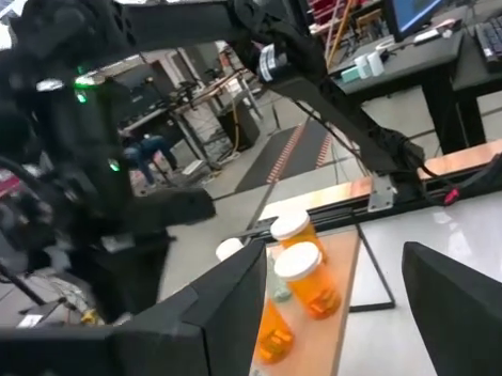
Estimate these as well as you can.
Q1. Tell me the width of the white cap at (297, 262) in the real world. (Unit: meters) A rough figure will do.
A1. 0.04 m.

